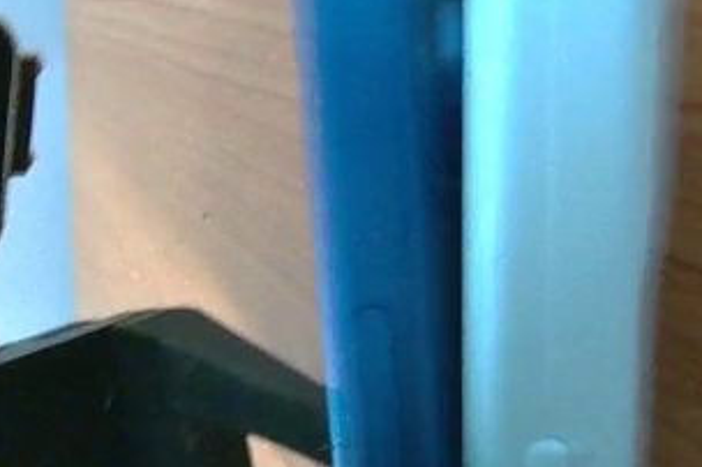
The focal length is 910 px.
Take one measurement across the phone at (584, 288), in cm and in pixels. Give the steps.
Real size: about 1.3 cm
Opposite edges: (466, 289), (655, 288)
Apparent size = sqrt((655 - 466)^2 + (289 - 288)^2) = 189 px
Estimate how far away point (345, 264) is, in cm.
6.8
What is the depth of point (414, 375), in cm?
6.9
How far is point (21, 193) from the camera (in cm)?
51.7
